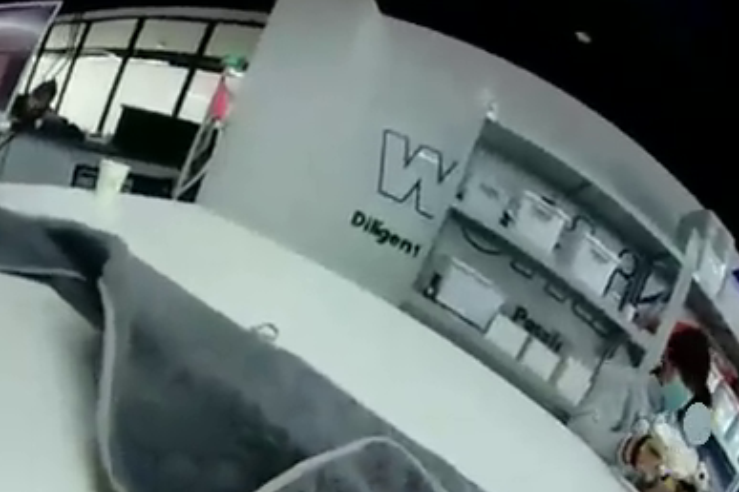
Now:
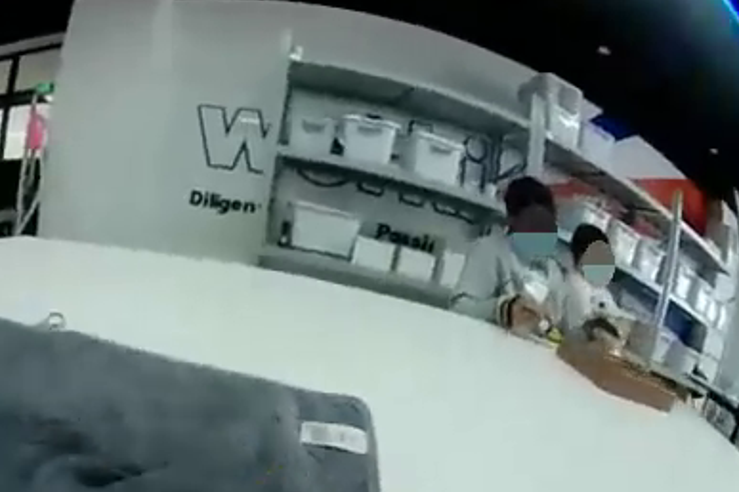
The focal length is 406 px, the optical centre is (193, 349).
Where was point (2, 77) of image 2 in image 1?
[194, 38]
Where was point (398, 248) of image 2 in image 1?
[529, 338]
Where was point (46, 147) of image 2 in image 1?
[227, 121]
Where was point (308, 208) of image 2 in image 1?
[461, 269]
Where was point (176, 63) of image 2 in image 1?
[373, 81]
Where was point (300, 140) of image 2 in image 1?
[475, 199]
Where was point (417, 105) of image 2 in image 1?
[587, 201]
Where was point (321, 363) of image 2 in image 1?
[480, 456]
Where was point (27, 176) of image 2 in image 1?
[201, 142]
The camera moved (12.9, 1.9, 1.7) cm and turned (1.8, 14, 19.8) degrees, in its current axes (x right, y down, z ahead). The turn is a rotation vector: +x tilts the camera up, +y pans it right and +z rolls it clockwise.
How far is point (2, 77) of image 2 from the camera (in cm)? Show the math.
Same point in image 1: (194, 38)
Lens distortion: too large to triangulate
Depth ≈ 314.0 cm
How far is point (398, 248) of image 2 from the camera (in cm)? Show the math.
Same point in image 1: (529, 338)
Lens distortion: too large to triangulate
Depth ≈ 210.6 cm
